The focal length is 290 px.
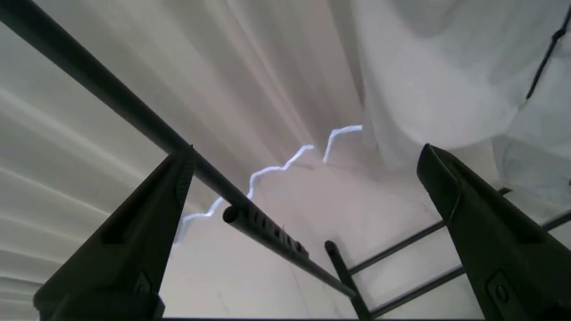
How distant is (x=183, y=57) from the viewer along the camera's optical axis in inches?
32.09

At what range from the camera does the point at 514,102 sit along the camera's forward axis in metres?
0.401

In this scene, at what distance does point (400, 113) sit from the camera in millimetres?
501

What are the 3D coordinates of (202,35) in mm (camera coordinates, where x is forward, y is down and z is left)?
(787, -346, 223)

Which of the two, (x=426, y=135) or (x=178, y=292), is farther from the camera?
(x=178, y=292)

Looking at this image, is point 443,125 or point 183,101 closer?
point 443,125

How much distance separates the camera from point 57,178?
0.898 m

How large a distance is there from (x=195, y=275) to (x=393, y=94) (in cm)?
106.4

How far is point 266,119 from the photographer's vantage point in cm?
108.6

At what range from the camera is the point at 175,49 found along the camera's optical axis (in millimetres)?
791

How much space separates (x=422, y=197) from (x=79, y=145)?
1.137 m

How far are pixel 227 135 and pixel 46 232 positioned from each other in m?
0.745

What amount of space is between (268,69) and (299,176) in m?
0.493

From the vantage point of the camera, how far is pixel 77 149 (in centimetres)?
90.2

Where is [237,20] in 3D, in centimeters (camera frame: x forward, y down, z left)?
(78.3, -38.5, 12.5)

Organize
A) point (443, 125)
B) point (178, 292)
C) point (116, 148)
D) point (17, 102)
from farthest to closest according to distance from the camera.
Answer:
1. point (178, 292)
2. point (116, 148)
3. point (17, 102)
4. point (443, 125)

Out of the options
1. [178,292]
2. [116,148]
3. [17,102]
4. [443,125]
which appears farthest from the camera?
[178,292]

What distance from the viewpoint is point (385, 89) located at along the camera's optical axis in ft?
1.601

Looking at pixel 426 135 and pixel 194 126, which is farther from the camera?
pixel 194 126

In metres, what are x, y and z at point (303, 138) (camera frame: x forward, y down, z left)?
(1.220, -0.095, -0.085)

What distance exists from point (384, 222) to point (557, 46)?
29.94 inches

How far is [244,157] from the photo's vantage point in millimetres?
1198

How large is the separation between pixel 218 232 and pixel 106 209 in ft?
1.434
